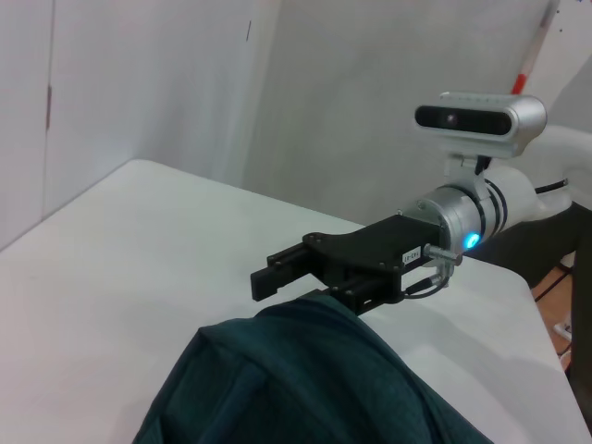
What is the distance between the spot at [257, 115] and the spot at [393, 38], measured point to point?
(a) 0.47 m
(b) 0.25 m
a
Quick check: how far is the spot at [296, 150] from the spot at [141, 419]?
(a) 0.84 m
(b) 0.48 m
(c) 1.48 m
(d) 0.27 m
c
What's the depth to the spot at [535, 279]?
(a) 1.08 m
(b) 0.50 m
a
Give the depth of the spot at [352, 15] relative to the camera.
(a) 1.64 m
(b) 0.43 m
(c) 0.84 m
a
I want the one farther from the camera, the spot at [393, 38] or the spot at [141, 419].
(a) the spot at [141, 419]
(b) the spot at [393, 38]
b
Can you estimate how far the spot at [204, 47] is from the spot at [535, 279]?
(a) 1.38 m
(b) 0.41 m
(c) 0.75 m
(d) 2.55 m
c
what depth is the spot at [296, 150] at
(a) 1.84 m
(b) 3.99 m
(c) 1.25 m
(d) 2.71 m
a
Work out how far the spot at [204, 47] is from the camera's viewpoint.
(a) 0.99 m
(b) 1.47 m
a
